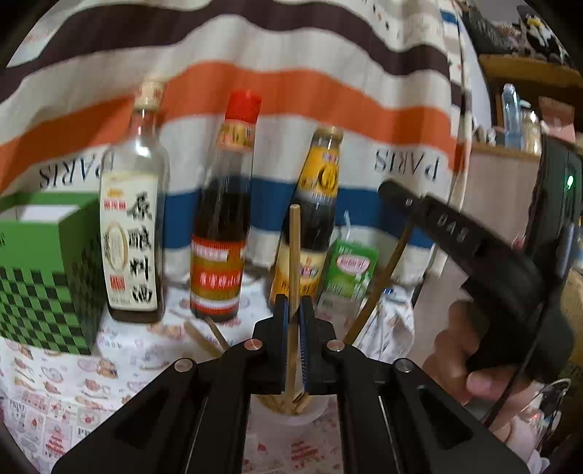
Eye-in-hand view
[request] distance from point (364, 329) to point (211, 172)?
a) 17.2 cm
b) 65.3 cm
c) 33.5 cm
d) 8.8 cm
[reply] c)
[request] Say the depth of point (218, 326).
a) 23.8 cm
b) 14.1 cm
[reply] a)
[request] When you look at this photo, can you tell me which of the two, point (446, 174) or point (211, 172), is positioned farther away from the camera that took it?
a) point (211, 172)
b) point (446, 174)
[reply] b)
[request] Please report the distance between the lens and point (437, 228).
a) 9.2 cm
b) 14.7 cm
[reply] a)
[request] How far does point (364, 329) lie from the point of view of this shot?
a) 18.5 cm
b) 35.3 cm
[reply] b)
